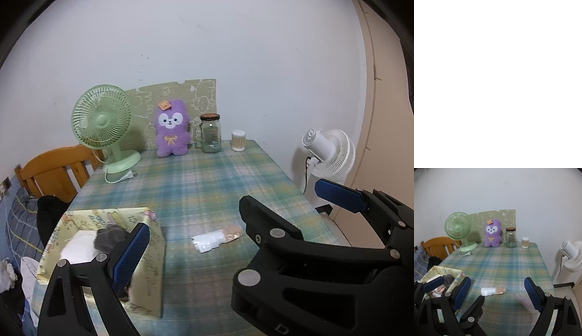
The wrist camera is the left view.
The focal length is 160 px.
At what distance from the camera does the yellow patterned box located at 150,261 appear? around 7.1 inches
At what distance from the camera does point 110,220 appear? around 9.0 inches
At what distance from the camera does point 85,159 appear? around 24.1 inches
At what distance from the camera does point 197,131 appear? around 26.3 inches
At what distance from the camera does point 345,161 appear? around 19.4 inches
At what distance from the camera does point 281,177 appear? around 17.5 inches
